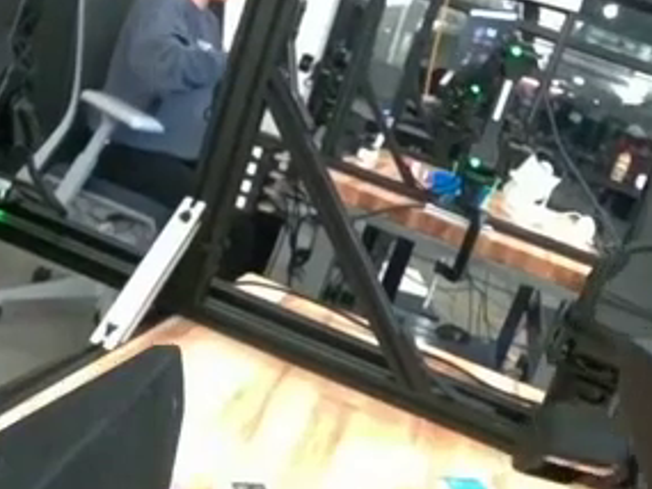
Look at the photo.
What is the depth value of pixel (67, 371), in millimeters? 525 millimeters
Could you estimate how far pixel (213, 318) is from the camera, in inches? 26.5 inches
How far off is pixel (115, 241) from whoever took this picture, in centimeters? 72.8 centimeters
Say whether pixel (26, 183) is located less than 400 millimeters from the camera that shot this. No
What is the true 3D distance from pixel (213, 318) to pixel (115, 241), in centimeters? 13.6 centimeters
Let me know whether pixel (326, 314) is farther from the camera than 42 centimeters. Yes
